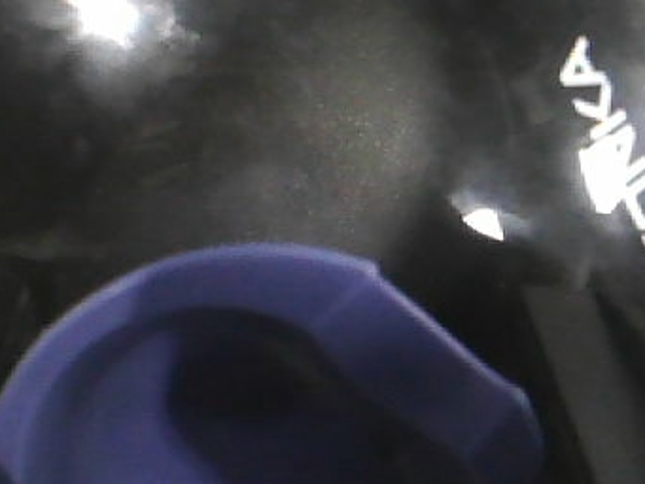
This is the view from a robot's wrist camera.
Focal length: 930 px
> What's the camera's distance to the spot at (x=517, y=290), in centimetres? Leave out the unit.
10.9
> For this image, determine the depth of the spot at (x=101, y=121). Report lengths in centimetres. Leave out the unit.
15.9
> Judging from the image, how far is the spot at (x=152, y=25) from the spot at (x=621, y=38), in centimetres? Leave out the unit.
8.0
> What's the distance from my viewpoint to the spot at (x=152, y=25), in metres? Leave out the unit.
0.158
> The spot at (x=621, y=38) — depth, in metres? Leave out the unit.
0.158
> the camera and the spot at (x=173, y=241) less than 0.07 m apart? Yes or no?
no
